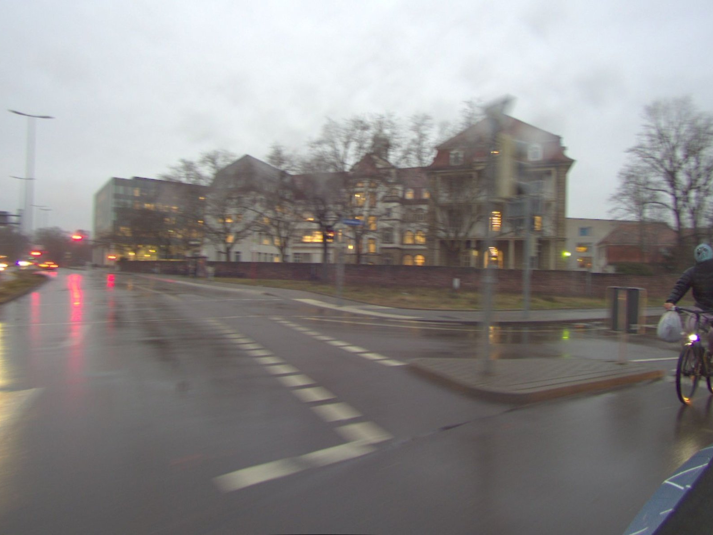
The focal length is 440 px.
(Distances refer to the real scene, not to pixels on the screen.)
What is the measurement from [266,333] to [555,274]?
133 ft

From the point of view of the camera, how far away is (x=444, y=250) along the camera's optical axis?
60151 mm

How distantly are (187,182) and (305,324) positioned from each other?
176ft

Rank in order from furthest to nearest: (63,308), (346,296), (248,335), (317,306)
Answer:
1. (346,296)
2. (317,306)
3. (63,308)
4. (248,335)

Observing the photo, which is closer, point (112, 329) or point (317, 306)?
point (112, 329)

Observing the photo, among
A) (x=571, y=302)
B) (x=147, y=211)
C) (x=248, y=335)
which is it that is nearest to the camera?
(x=248, y=335)

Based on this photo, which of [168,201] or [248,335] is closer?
[248,335]

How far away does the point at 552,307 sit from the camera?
22201mm

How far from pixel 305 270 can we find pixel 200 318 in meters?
42.8

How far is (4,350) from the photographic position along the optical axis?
728cm

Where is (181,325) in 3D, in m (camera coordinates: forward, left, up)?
(10.58, 4.31, -1.38)

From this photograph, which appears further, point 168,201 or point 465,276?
point 168,201

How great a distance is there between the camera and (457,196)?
4544 centimetres

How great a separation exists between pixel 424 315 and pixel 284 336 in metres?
7.98

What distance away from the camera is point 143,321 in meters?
11.4

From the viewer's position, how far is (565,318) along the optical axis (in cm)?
1751

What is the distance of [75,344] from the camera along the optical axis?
25.5 ft

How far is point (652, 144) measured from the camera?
5322 centimetres

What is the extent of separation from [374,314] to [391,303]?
371 cm

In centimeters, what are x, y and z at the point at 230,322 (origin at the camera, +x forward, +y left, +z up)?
(1153, 336, -139)

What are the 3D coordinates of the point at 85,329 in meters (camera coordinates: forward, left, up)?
(9.68, 6.19, -1.37)

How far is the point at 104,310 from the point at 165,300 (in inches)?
162

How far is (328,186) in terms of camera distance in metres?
34.1
